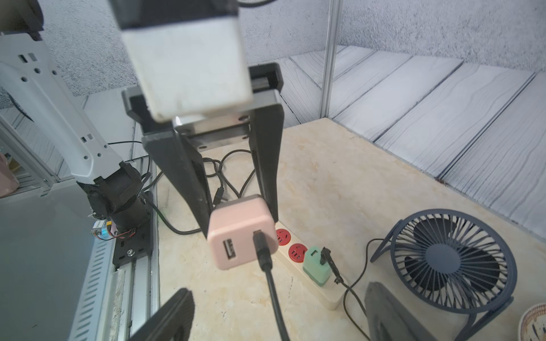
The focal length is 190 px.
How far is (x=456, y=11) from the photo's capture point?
429mm

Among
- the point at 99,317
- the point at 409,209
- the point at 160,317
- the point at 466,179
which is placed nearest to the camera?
the point at 160,317

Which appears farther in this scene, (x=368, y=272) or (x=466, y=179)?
(x=466, y=179)

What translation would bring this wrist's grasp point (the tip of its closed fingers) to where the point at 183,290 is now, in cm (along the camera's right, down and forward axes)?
(-4.2, -0.2, -0.4)

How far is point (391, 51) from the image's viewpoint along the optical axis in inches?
22.90

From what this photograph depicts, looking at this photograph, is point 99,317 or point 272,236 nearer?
point 272,236

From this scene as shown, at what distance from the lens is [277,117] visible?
12.0 cm

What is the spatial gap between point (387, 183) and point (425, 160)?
0.160 metres

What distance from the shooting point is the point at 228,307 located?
1.023 ft

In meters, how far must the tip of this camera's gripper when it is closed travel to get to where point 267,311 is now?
0.254

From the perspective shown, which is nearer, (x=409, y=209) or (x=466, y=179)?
(x=409, y=209)

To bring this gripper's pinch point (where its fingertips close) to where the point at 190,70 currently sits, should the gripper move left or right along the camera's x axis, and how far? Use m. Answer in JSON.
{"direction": "left", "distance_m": 0.025}

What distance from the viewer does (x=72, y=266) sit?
37.8 cm

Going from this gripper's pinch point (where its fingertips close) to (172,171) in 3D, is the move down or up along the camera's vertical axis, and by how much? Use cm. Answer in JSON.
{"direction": "up", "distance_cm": 5.6}

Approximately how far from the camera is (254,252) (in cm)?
11.7

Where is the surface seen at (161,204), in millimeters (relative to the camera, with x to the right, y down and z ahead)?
(-278, 56, 486)

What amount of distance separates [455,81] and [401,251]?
1.452 ft

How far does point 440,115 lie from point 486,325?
0.442 meters

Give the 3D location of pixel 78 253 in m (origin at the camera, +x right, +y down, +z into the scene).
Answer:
(-0.401, 0.139, 0.398)

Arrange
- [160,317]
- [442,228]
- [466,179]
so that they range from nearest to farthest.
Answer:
[160,317]
[442,228]
[466,179]

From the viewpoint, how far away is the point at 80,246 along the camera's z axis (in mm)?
407

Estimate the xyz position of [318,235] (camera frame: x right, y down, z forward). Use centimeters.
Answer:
(9.9, 10.5, 39.7)

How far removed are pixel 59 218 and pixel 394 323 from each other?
0.688 metres

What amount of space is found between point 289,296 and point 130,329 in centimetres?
25.3

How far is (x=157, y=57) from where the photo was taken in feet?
0.180

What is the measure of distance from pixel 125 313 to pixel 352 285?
379 millimetres

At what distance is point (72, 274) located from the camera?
36.4cm
